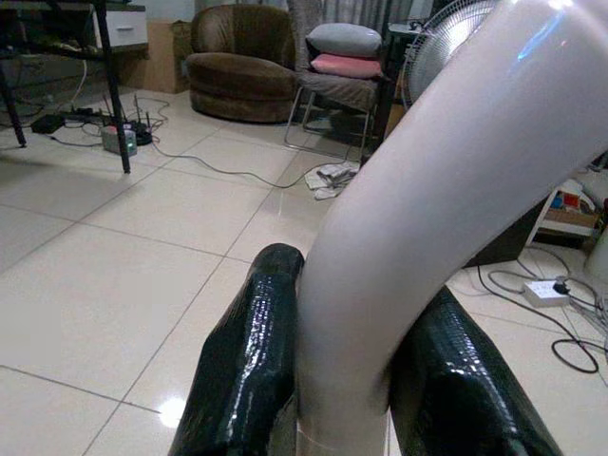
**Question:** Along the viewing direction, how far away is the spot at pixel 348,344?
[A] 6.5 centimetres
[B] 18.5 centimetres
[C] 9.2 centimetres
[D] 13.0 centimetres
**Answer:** [A] 6.5 centimetres

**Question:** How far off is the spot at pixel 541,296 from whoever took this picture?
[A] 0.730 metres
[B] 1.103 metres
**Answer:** [B] 1.103 metres

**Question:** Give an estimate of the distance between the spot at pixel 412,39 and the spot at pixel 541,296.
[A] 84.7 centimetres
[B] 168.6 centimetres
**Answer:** [A] 84.7 centimetres

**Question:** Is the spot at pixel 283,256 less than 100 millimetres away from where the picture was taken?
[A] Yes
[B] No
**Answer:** [A] Yes

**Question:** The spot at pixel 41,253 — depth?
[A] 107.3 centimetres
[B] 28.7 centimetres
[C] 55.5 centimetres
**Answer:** [A] 107.3 centimetres

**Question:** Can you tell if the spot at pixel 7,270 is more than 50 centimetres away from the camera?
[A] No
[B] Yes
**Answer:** [B] Yes

